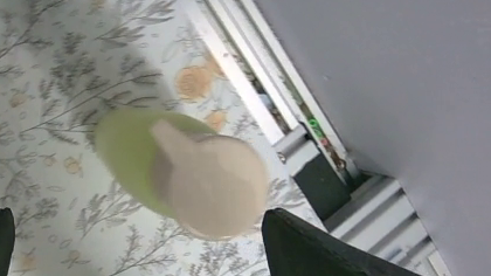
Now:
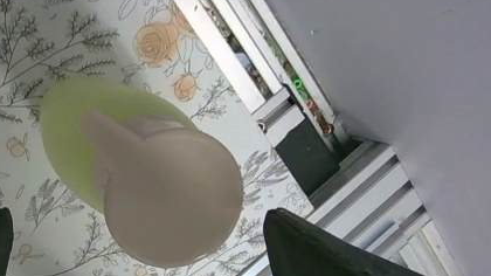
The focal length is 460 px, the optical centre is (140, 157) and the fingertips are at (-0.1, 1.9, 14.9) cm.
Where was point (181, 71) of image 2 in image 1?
[213, 107]
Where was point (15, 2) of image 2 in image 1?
[79, 46]
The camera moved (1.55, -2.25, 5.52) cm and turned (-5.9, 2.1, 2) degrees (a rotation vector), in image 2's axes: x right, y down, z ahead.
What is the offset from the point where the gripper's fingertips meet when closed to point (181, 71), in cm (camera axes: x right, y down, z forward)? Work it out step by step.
Same point in image 1: (213, 107)
Lens distortion: small
Without the rotation = (213, 107) rotated by (5.9, -2.1, -2) degrees = (194, 56)
Shift in y = 56 - 71 = -15 px
Pixels from centre = 56 - 157 = -101 px
Depth = (focal length × move down - pixels from centre × move ahead) / shift = (460 × (-2.25) - (-101) × 5.52) / (-15) = (-1035 - (-557.52)) / (-15) = -477.48 / (-15) = 31.8 cm
Right of the camera = (x - centre x) × depth / focal length = (181 - 140) × 31.8 / 460 = 2.8 cm
Down from the camera = (y - centre y) × depth / focal length = (71 - 157) × 31.8 / 460 = -5.9 cm
From the fingertips = (right, down, depth) - fingertips = (2.8, -5.9, 31.8) - (-0.1, 1.9, 14.9) = (2.9, -7.8, 16.9) cm
Between the fingers? no
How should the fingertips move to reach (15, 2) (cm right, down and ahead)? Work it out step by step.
Same point in image 1: (79, 46)
Lens distortion: small
Without the rotation = (79, 46) rotated by (5.9, -2.1, -2) degrees = (55, -4)
Shift in x = 55 - 15 = 40 px
Pixels from centre = 55 - 140 = -85 px
Depth = (focal length × move right - pixels from centre × move ahead) / shift = (460 × 1.55 - (-85) × 5.52) / 40 = (713 - (-469.2)) / 40 = 1182.2 / 40 = 29.6 cm
Right of the camera = (x - centre x) × depth / focal length = (15 - 140) × 29.6 / 460 = -8.0 cm
Down from the camera = (y - centre y) × depth / focal length = (2 - 157) × 29.6 / 460 = -10.0 cm
From the fingertips = (right, down, depth) - fingertips = (-8.0, -10.0, 29.6) - (-0.1, 1.9, 14.9) = (-7.9, -11.9, 14.7) cm
Between the fingers? no
